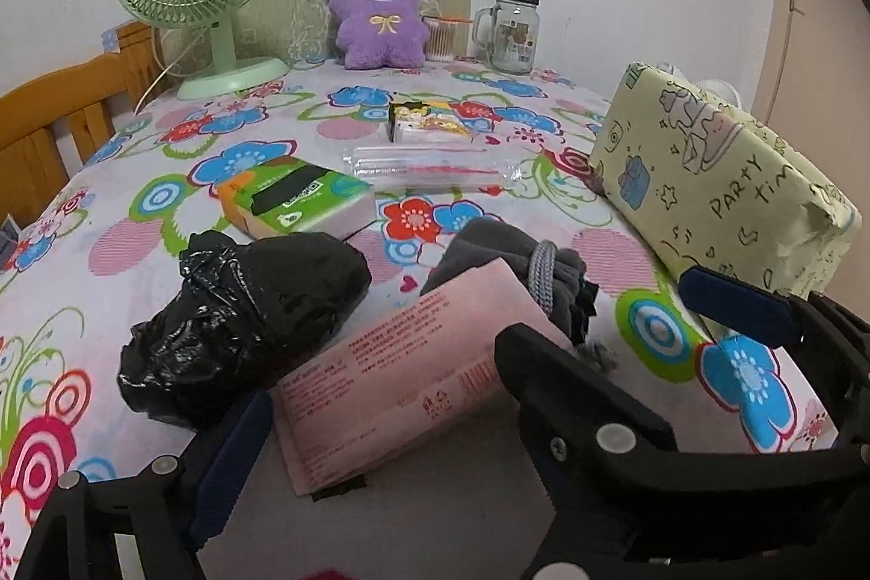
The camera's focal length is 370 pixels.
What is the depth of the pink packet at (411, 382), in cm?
10.9
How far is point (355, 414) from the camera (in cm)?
10.2
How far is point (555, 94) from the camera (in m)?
0.426
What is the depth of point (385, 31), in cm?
42.9
